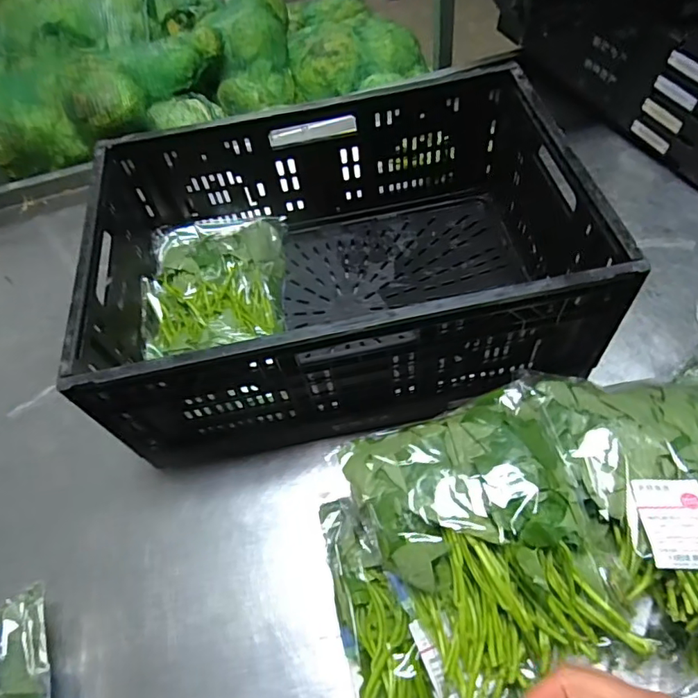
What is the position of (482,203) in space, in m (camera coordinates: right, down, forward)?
(0.228, -0.248, 0.880)

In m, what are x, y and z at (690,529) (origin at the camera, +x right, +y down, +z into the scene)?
(0.308, 0.163, 0.466)

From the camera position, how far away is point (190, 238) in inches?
32.75

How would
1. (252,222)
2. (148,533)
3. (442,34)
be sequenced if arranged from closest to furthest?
(148,533), (252,222), (442,34)

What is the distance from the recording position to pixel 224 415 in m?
0.632

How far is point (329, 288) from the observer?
32.63 inches

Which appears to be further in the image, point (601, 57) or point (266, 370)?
point (601, 57)

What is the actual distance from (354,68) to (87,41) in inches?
32.18

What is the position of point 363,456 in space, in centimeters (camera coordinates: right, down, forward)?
(1.5, 11.7, 55.7)

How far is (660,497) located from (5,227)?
1.164 meters

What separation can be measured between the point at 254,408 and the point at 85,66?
101.6cm

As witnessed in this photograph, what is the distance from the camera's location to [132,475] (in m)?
0.718

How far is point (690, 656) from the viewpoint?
0.495m

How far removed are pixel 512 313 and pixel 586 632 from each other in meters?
0.301

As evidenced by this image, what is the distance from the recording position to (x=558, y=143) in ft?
2.042

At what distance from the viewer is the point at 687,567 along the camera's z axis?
0.450 metres

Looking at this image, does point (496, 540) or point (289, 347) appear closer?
point (496, 540)

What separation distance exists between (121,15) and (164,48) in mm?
391

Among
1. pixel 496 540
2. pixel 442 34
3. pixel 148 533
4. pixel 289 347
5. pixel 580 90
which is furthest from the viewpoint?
pixel 442 34

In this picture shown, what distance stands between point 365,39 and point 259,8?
0.409 m

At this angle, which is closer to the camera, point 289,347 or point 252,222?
point 289,347

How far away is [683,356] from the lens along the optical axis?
2.342 feet

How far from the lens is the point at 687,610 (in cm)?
45.2
